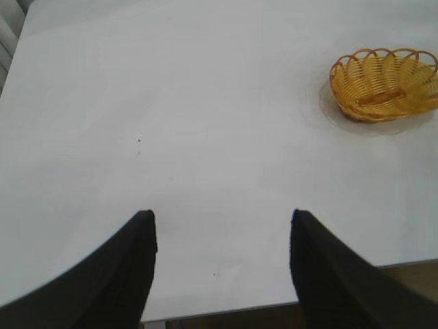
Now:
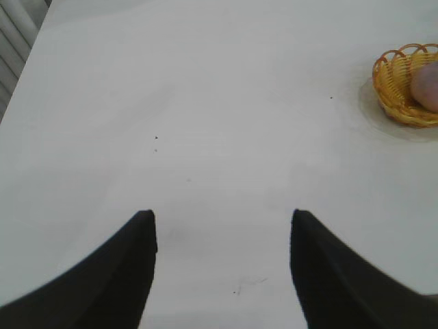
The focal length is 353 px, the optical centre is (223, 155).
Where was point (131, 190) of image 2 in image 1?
[118, 189]
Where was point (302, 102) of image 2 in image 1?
[270, 103]
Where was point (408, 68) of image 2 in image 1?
[361, 71]
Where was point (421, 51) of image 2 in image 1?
[372, 55]
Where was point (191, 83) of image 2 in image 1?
[169, 87]
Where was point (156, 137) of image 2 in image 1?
[139, 139]
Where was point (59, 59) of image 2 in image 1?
[42, 67]
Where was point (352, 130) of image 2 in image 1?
[313, 127]
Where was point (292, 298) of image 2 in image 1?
[264, 275]
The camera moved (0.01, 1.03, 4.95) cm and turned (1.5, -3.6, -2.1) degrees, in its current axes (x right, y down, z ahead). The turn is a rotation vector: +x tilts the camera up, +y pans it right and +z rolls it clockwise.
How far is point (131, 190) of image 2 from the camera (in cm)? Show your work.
Same point in image 1: (118, 189)
Lens distortion: small
Corrected for the turn = (118, 189) rotated by (-1.5, 3.6, 2.1) degrees = (140, 194)
Parallax in x = 140 − 131 = 9 px, too small to triangulate
Depth by eye ≈ 39.6 cm
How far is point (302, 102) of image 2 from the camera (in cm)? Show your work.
Same point in image 1: (270, 103)
Lens distortion: small
Corrected for the turn = (270, 103) rotated by (-1.5, 3.6, 2.1) degrees = (294, 114)
Parallax in y = 114 − 102 = 12 px
Pixels from centre = 114 − 155 = -41 px
Depth = (focal length × move down − pixels from centre × move ahead) / parallax = (353 × 1.03 − (-41) × 4.95) / 12 = (363.59 − (-202.95)) / 12 = 566.54 / 12 = 47.2 cm
